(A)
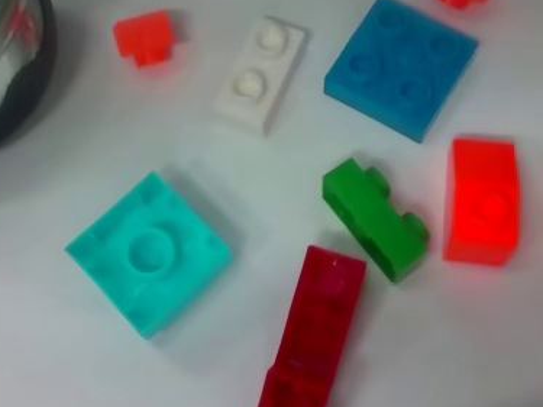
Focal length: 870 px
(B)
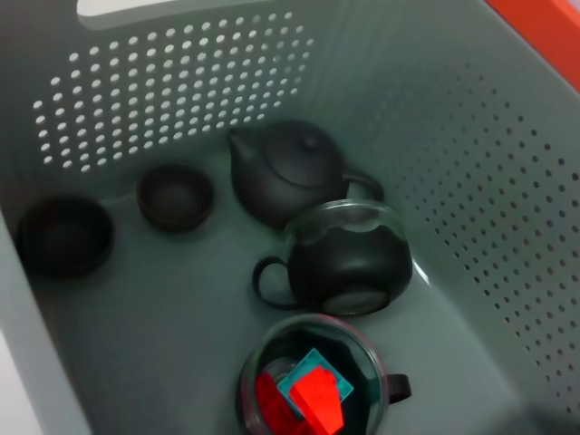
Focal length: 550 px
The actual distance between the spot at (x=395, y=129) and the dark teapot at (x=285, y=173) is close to 8.3 cm.
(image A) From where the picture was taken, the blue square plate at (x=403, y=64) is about 23.9 cm away.
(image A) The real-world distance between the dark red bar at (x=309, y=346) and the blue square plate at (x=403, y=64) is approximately 8.1 cm.
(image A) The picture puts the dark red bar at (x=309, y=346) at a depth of 21.7 cm.
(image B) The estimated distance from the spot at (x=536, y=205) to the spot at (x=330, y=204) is 11.4 cm.
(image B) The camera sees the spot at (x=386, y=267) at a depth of 31.3 cm.
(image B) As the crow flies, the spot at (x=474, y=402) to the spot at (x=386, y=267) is 11.7 cm.
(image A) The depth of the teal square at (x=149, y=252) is 22.8 cm.
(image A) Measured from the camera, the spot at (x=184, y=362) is 22.7 cm away.
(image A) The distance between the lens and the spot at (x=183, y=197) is 24.1 cm.
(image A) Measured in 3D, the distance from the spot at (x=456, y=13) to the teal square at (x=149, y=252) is 11.1 cm.
